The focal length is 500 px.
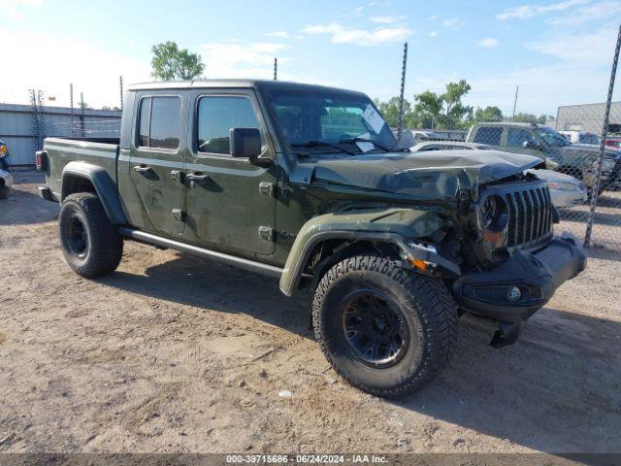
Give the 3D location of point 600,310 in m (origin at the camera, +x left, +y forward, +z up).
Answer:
(-2.83, 4.90, -0.75)

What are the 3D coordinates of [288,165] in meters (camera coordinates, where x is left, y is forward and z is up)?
(0.16, 3.61, 0.49)

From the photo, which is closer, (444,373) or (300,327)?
(444,373)

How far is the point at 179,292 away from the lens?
199 inches

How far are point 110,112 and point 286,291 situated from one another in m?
15.6

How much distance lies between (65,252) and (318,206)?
3388mm

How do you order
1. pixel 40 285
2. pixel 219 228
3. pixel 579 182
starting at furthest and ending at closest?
pixel 579 182 > pixel 40 285 > pixel 219 228

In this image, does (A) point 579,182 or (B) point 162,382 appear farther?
(A) point 579,182

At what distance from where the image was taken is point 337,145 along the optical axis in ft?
13.3

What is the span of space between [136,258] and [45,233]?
2.11 m

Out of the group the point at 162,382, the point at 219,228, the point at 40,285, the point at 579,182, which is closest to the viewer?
the point at 162,382

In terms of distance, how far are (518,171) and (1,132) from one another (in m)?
15.0

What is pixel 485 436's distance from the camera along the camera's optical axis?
287 centimetres

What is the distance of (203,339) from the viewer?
13.1 feet

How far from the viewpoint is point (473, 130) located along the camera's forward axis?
38.2ft

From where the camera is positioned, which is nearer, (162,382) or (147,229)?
(162,382)

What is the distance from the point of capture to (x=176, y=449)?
268cm

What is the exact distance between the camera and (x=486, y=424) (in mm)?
2984

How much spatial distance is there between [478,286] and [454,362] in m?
0.94

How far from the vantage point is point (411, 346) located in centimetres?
301

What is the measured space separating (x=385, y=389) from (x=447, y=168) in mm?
1426

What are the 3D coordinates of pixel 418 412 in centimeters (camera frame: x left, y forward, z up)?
(-67, 309, -110)

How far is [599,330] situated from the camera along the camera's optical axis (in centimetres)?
439
